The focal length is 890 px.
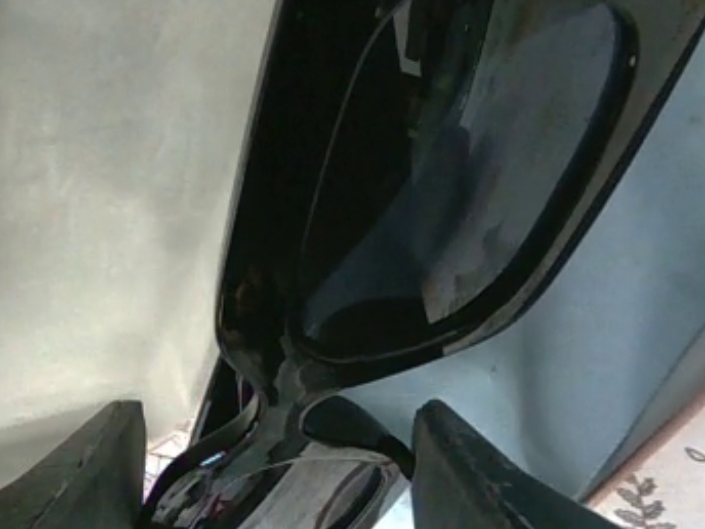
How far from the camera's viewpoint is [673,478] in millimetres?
140

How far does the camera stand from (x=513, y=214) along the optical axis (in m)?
0.122

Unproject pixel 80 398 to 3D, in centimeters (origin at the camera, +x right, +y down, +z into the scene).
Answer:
(-5.6, 2.8, 17.8)

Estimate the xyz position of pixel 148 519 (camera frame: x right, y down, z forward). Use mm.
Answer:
(-30, 38, 127)

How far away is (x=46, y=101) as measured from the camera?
114 mm

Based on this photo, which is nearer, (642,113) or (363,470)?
(642,113)

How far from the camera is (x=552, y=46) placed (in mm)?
111

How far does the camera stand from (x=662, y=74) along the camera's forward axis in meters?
0.117

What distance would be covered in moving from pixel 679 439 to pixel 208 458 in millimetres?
72

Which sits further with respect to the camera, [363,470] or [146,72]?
[363,470]

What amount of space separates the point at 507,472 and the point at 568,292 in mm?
41

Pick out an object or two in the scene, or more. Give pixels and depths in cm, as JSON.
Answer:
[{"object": "black sunglasses", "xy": [451, 119], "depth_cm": 11.3}, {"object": "open pink case", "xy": [44, 119], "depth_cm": 11.7}]

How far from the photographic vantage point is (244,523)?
0.134 metres

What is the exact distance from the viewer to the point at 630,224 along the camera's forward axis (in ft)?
0.435

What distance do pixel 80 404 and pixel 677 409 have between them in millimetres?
114

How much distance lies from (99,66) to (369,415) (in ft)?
0.231

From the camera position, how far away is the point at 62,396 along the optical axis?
17.3cm
